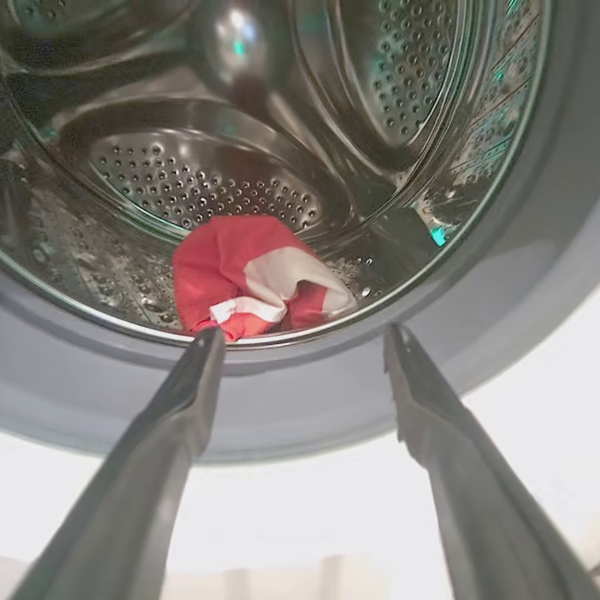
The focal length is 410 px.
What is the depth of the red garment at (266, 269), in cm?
31.6
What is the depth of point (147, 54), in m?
0.420
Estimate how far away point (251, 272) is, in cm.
29.5
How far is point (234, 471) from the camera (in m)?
0.233
